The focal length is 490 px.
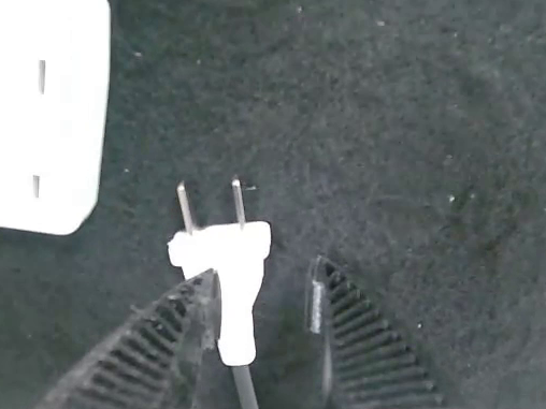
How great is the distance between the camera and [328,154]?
0.396 feet

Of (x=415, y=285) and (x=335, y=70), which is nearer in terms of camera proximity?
(x=335, y=70)

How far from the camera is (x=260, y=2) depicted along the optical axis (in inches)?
4.25

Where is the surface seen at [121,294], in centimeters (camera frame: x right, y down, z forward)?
(-3.9, 2.3, 12.5)

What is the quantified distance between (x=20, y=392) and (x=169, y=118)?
0.085m

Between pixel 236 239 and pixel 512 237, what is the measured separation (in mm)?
75

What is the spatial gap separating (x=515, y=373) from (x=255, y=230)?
0.093 metres

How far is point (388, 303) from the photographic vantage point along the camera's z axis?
0.136m

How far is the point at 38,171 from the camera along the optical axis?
0.310 feet

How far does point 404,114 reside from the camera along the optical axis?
0.120 metres

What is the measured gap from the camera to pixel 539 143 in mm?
127

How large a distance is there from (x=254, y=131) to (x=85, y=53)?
0.041 m

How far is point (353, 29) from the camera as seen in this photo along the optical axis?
112 mm

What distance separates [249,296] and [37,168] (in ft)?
0.194

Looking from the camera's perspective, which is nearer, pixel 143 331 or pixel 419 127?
pixel 143 331

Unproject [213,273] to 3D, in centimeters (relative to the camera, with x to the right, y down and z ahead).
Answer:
(-1.4, 1.7, 11.6)

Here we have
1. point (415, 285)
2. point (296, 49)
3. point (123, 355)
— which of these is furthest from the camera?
point (415, 285)

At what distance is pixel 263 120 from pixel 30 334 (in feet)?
0.269

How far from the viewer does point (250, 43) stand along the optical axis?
11.0 centimetres

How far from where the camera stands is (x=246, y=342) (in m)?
0.129

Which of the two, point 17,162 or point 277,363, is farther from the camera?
point 277,363

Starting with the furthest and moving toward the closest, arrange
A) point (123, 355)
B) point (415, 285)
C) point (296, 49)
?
point (415, 285)
point (296, 49)
point (123, 355)

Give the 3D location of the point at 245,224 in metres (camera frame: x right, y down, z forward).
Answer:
(-0.007, 0.005, 0.123)
